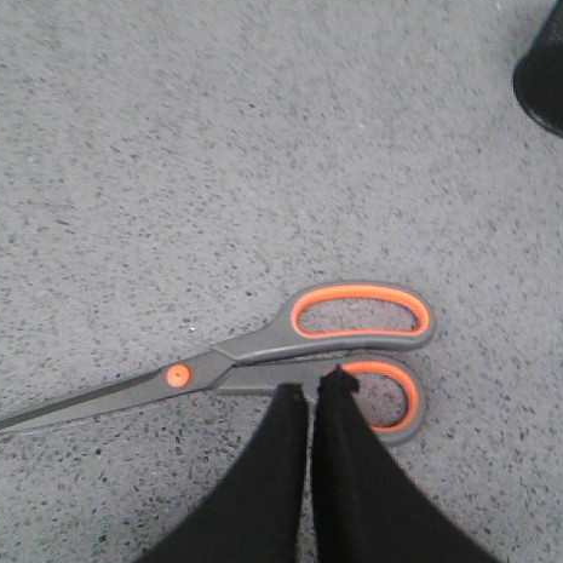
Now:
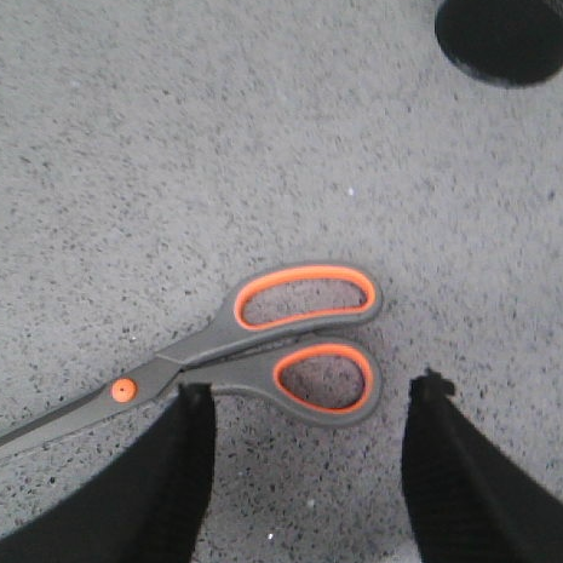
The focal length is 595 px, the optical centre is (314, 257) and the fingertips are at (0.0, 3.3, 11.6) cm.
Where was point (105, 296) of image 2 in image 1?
[172, 285]
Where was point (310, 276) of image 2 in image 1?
[367, 295]
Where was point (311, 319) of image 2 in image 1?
[364, 335]
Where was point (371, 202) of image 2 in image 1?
[432, 233]
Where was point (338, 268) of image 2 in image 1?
[395, 291]
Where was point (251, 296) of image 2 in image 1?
[308, 305]
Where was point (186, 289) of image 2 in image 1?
[247, 290]
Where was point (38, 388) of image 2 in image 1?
[98, 362]
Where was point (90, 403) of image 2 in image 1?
[145, 383]
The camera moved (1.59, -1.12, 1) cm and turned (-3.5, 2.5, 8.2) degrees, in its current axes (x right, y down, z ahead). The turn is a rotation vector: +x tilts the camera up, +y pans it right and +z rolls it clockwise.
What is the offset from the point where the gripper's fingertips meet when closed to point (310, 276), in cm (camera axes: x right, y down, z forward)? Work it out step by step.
Match in image 1: (367, 295)
Lens distortion: small
Without the rotation = (367, 295) rotated by (3.5, -2.5, -8.2) degrees = (343, 253)
Parallax in x = 343 - 310 = 33 px
Pixels from centre = 343 - 314 = 29 px
Depth = (focal length × move right - pixels from centre × move ahead) / parallax = (595 × 1.59 - 29 × 1) / 33 = (946.05 - 29) / 33 = 917.05 / 33 = 27.8 cm
Right of the camera = (x - centre x) × depth / focal length = (310 - 314) × 27.8 / 595 = -0.2 cm
Down from the camera = (y - centre y) × depth / focal length = (276 - 257) × 27.8 / 595 = 0.9 cm
From the fingertips = (right, down, depth) - fingertips = (-0.2, 0.9, 27.8) - (0.0, 3.3, 11.6) = (-0.2, -2.4, 16.2) cm
If I closed now, would that point be between the fingertips? no
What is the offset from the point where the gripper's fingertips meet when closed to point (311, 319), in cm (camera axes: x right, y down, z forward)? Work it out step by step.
Match in image 1: (364, 335)
Lens distortion: small
Without the rotation = (364, 335) rotated by (3.5, -2.5, -8.2) degrees = (346, 292)
Parallax in x = 346 - 311 = 35 px
Pixels from centre = 346 - 314 = 32 px
Depth = (focal length × move right - pixels from centre × move ahead) / parallax = (595 × 1.59 - 32 × 1) / 35 = (946.05 - 32) / 35 = 914.05 / 35 = 26.1 cm
Right of the camera = (x - centre x) × depth / focal length = (311 - 314) × 26.1 / 595 = -0.1 cm
Down from the camera = (y - centre y) × depth / focal length = (319 - 257) × 26.1 / 595 = 2.7 cm
From the fingertips = (right, down, depth) - fingertips = (-0.1, 2.7, 26.1) - (0.0, 3.3, 11.6) = (-0.1, -0.6, 14.5) cm
If I closed now, would that point be between the fingertips? no
